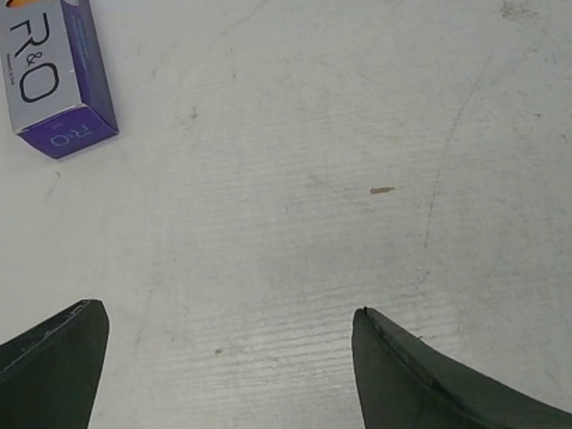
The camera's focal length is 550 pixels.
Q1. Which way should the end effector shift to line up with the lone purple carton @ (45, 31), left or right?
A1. Left.

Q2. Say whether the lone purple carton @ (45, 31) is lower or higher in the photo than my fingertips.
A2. Higher.

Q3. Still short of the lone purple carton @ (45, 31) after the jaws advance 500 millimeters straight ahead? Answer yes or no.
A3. No.

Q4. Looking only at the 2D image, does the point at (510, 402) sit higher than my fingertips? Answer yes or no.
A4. No.

